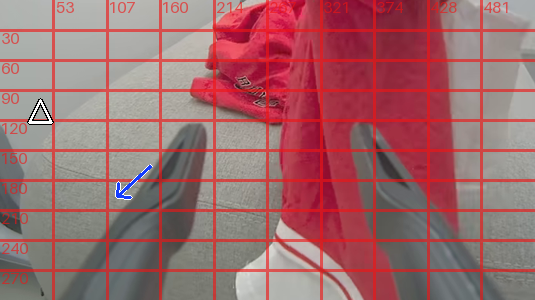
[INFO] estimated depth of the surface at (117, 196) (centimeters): 34.1
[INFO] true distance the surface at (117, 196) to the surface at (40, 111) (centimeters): 47.3
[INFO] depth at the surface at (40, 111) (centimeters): 70.3
